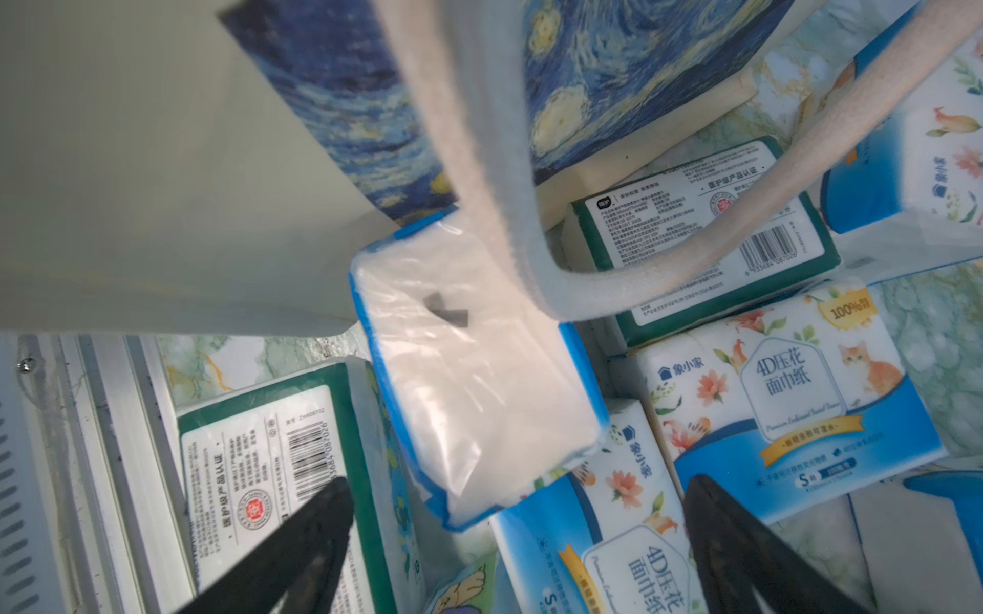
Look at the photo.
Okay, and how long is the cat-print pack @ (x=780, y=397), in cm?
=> 13.6
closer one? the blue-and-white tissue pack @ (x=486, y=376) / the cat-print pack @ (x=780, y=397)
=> blue-and-white tissue pack
